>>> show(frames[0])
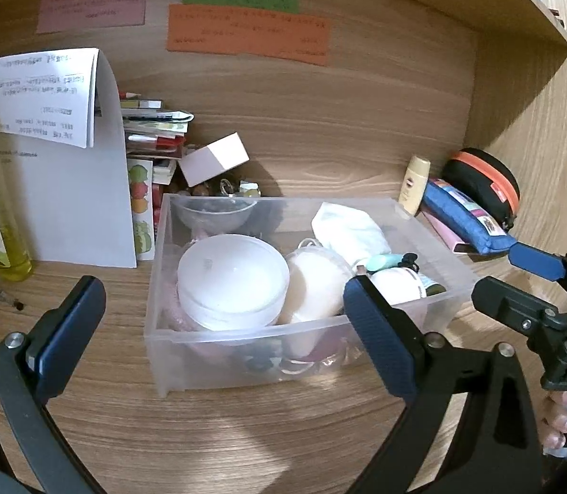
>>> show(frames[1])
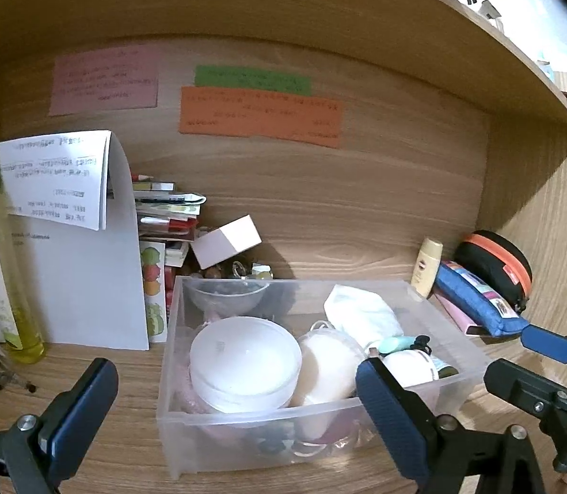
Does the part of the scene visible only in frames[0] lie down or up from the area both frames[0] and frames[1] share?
down
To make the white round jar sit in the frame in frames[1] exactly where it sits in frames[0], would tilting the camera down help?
yes
